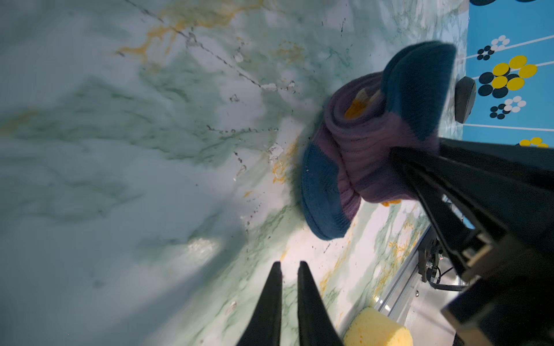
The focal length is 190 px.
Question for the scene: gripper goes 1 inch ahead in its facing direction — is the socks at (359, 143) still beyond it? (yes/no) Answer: yes
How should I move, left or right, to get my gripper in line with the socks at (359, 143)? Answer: right
